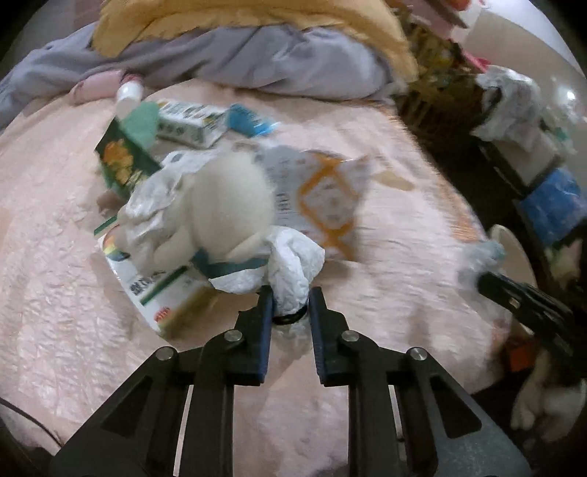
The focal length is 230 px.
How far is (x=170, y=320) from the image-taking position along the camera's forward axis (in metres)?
0.121

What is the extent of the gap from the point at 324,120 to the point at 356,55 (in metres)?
0.135

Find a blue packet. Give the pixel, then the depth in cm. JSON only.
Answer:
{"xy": [250, 123], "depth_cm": 26.2}

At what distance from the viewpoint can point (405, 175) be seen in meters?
0.292

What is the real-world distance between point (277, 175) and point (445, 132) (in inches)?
57.28

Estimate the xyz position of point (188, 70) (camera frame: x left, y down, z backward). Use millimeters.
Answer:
(179, -296, -283)

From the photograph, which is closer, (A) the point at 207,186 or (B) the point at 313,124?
(A) the point at 207,186

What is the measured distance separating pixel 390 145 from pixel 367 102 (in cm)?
12.6

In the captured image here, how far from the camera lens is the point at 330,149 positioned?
289mm

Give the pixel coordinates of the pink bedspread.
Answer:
(55, 301)

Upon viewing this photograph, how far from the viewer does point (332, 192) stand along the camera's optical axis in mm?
153

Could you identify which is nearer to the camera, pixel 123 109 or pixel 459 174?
pixel 123 109

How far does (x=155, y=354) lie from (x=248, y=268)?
7.5cm

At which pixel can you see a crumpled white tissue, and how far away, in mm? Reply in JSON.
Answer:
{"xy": [294, 264], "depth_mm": 117}

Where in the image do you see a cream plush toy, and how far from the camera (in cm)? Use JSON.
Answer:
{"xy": [228, 209], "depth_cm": 10.7}

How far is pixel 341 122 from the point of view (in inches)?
12.65

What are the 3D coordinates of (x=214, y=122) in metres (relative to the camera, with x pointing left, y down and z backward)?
(0.089, -0.138, -0.230)

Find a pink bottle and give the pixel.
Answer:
[110, 88]

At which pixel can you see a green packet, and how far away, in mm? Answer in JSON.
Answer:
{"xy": [121, 161], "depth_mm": 145}

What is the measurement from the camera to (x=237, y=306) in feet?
0.513

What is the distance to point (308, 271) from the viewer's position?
0.131 m

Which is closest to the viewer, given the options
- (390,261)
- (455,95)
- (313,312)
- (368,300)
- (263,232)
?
(313,312)

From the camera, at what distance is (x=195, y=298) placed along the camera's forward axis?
5.12 inches
